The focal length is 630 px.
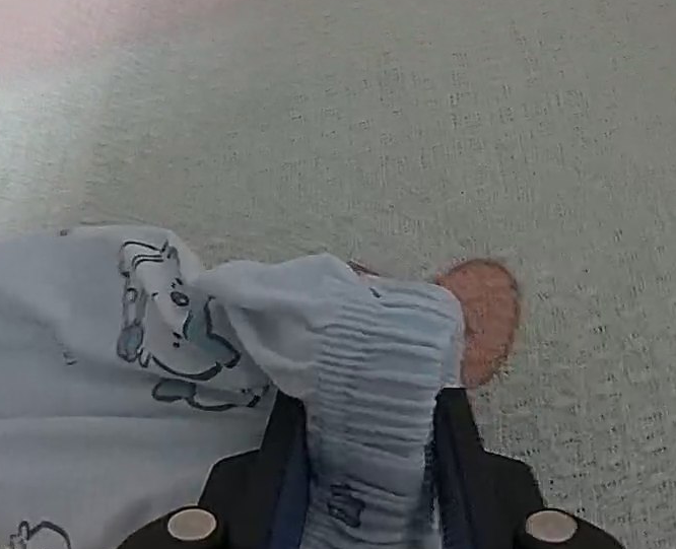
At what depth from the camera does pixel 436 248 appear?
0.175 metres

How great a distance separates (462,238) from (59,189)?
0.476 ft

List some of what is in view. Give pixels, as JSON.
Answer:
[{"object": "pink-and-cream cartoon-cat blanket", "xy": [480, 65]}]

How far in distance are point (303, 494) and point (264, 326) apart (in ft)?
0.109

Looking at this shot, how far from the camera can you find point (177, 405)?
0.140 meters

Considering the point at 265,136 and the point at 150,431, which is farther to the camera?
the point at 265,136

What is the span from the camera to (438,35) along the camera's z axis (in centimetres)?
20.2

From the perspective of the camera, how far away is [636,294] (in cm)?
15.6

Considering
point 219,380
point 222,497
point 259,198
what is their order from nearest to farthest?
point 222,497
point 219,380
point 259,198

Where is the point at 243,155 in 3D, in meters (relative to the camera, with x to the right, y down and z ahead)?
(-0.031, -0.038, 0.198)

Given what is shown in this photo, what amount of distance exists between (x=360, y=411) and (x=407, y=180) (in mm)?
90

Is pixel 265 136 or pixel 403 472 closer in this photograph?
pixel 403 472

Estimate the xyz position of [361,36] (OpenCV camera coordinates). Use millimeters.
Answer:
(8, -83, 207)

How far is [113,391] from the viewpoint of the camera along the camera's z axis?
0.144 meters

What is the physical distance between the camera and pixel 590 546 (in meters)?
0.076

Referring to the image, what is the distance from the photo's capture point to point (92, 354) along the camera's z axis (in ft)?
0.475

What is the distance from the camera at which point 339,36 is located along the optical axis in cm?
21.0

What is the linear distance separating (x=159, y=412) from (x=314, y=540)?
0.161ft
